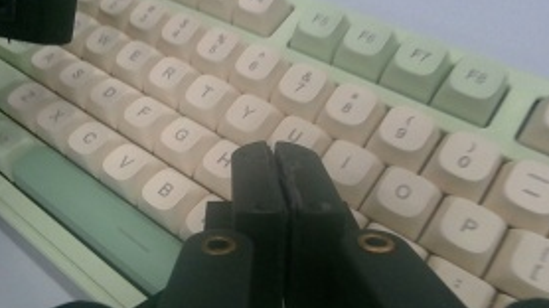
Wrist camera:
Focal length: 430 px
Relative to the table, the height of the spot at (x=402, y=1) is 0 mm.
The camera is 144 mm above the table.
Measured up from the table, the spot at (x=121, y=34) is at 31 mm.
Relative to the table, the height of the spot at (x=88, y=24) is 31 mm.
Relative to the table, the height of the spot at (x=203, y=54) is 33 mm.
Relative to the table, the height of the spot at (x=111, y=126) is 24 mm.
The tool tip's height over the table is 44 mm.
